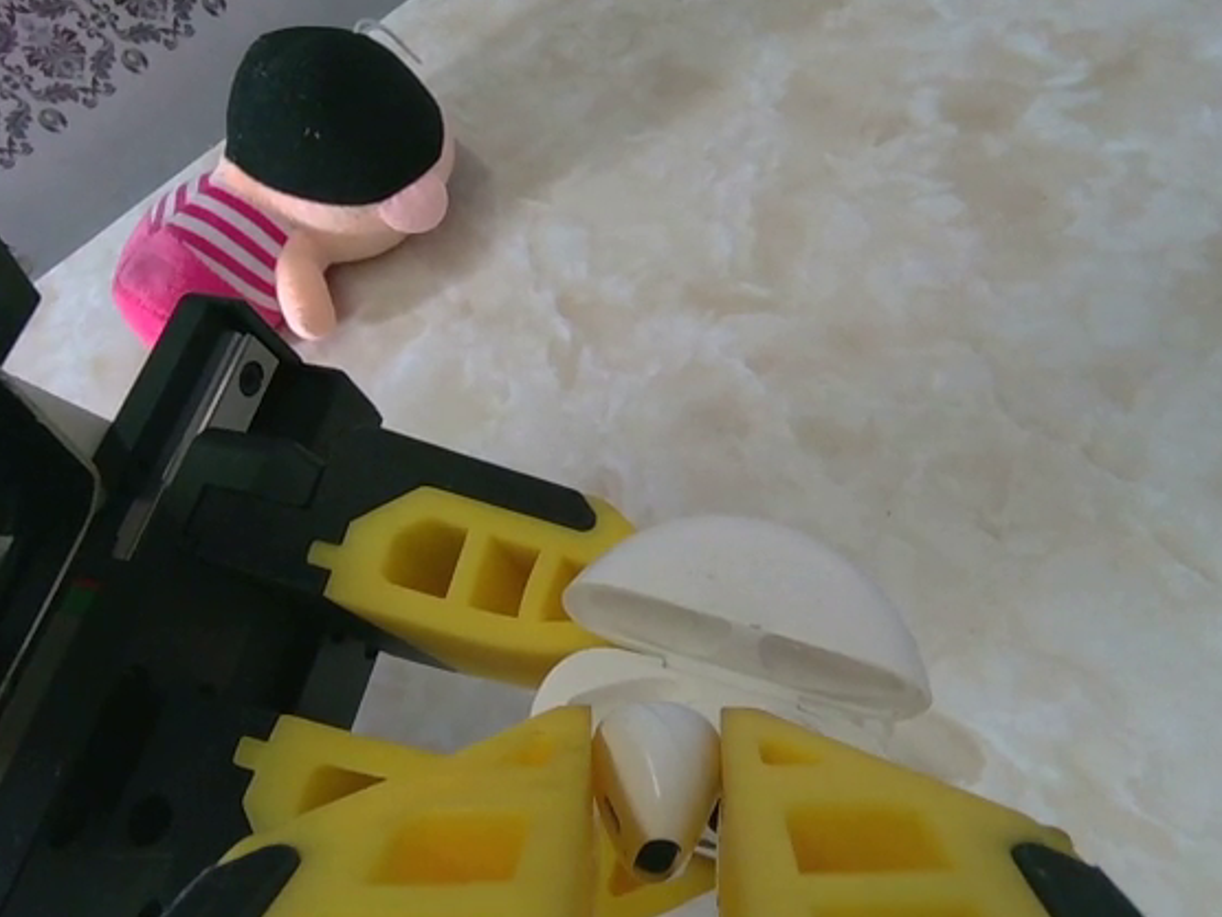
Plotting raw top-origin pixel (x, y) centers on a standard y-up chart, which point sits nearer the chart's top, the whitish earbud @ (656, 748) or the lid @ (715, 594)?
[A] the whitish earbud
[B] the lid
A
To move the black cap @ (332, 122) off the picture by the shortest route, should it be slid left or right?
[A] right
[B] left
B
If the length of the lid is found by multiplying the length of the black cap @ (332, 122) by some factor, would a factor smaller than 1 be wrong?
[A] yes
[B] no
B
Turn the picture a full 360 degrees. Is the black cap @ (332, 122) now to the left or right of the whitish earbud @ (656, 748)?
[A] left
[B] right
A
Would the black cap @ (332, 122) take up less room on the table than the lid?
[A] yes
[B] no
B
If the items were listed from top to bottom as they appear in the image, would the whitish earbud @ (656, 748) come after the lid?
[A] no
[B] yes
B
